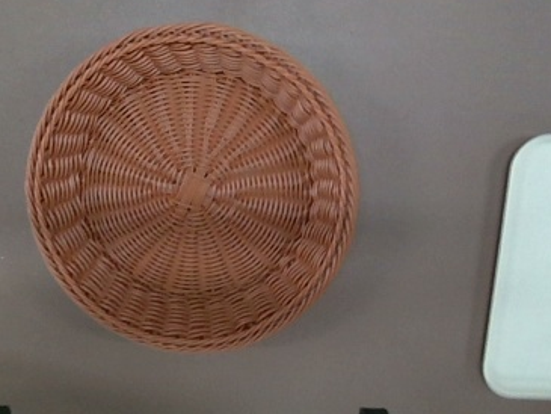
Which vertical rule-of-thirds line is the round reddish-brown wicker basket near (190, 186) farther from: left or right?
right
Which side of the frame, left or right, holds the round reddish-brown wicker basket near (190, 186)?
left
